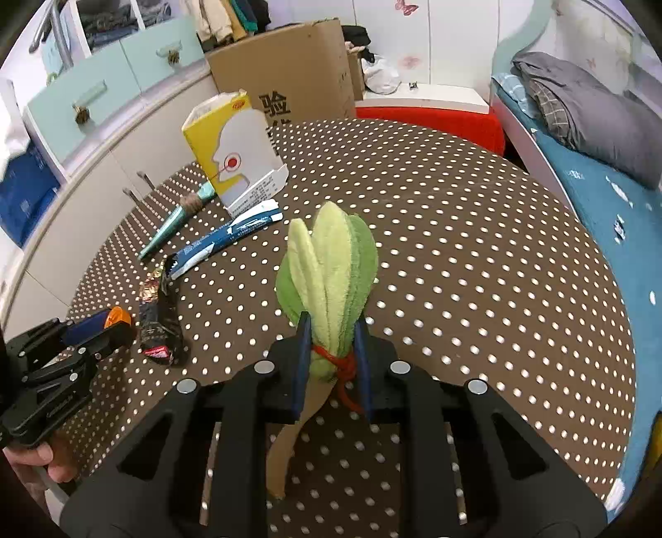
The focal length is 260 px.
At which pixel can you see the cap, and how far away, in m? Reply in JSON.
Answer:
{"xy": [119, 318], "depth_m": 0.145}

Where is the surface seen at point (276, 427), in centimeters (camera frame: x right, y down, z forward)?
(-2.9, 8.7, 10.5)

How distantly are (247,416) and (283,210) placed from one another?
0.546 ft

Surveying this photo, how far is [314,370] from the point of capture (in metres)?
0.10

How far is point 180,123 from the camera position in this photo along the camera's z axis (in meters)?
0.65

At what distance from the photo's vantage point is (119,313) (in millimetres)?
147

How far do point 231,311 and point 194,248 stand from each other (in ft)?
0.22

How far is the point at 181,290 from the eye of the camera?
0.556 feet

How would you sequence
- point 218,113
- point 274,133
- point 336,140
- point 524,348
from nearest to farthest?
1. point 524,348
2. point 218,113
3. point 336,140
4. point 274,133

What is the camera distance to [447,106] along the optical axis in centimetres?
99.1

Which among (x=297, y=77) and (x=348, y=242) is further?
(x=297, y=77)

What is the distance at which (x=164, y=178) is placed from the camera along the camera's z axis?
64.0cm

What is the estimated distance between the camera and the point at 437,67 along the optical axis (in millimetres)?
1054

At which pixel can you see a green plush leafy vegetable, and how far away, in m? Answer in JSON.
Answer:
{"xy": [331, 265], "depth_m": 0.105}

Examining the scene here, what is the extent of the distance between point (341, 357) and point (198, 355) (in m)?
0.10

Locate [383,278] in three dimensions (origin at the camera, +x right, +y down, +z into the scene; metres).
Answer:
(0.030, 0.014, 0.148)

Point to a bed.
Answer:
(600,199)

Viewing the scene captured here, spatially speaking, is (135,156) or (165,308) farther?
(135,156)

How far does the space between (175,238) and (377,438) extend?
0.23m

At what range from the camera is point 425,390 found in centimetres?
6.4
